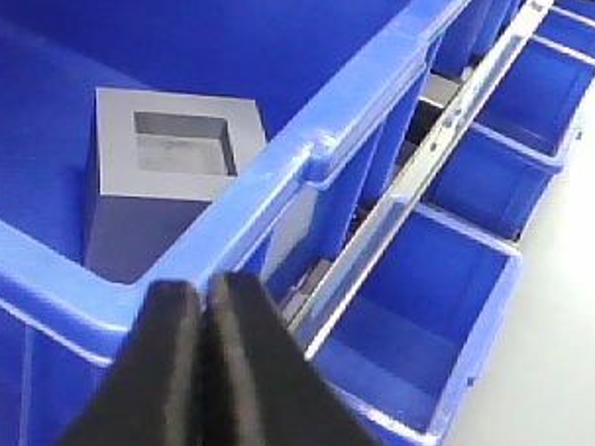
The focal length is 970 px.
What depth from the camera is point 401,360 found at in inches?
51.07

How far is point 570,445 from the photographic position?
1478 mm

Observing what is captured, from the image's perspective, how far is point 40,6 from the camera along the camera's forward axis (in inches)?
26.18

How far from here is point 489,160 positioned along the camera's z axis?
1.44 metres

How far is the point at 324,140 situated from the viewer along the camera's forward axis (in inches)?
14.13

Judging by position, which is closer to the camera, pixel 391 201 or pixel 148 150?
pixel 148 150

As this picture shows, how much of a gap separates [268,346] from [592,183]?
6.506 ft

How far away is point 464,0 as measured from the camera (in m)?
0.48

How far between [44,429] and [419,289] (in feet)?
3.39

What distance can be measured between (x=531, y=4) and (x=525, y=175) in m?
0.68

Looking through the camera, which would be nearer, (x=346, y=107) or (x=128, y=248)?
(x=346, y=107)

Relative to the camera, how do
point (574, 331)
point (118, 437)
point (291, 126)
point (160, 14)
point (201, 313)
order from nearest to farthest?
point (118, 437) < point (201, 313) < point (291, 126) < point (160, 14) < point (574, 331)

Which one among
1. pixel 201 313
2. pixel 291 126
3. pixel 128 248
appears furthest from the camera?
pixel 128 248

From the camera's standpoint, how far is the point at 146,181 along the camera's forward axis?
0.46 meters

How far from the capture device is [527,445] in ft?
4.82

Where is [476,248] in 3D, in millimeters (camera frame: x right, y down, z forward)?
(224, 30, 1268)

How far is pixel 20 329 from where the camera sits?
306mm

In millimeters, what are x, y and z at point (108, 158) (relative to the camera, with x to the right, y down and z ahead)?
(-91, -31, 465)

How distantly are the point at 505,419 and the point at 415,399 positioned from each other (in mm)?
294

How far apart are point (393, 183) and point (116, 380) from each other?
501 mm

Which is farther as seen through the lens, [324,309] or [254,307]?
[324,309]

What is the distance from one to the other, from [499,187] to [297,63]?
914 mm

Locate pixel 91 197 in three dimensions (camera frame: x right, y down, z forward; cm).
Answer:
(-10.3, -1.2, 48.4)
